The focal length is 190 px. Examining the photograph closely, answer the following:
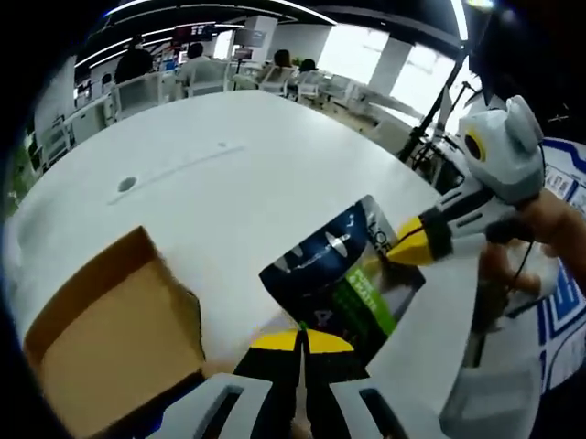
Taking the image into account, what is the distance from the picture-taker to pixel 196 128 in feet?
1.25

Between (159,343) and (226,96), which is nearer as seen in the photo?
(159,343)

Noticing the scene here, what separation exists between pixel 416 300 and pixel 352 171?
295mm

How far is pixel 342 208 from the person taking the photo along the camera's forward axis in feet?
1.02

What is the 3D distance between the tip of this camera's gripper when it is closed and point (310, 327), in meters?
0.02

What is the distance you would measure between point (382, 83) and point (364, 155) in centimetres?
437.5

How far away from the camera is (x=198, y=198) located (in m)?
0.25

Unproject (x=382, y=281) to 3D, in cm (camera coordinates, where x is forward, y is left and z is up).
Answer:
(16.5, -7.2, -3.7)

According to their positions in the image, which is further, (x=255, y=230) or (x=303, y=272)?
(x=255, y=230)

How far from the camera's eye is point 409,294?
0.17 metres

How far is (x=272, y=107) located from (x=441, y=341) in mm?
806

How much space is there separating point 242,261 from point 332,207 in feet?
0.55

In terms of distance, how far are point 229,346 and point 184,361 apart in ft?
0.17

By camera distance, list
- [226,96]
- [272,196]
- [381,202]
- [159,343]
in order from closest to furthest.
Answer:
[159,343], [272,196], [381,202], [226,96]

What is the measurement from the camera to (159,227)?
204 millimetres

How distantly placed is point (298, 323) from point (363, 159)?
457mm

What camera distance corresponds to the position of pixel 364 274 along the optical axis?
0.519 ft

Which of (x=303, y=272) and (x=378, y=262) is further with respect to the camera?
(x=378, y=262)

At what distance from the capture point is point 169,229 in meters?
0.21

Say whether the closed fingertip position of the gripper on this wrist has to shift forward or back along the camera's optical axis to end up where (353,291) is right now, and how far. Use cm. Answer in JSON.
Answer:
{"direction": "forward", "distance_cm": 2.5}

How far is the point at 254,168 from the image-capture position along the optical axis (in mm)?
318

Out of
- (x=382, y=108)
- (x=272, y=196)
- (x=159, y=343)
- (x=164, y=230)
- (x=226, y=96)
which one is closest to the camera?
(x=159, y=343)

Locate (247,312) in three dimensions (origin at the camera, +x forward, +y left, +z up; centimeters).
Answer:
(17.9, 5.6, -7.2)

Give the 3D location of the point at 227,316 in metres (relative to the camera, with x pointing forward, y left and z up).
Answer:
(0.170, 0.075, -0.075)

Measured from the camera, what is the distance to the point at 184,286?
0.569 ft

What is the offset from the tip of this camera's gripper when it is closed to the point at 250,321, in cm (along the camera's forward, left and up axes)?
(5.0, 5.0, -2.9)

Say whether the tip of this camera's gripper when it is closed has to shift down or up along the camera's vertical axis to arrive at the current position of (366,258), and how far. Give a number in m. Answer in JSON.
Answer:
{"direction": "up", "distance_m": 0.035}
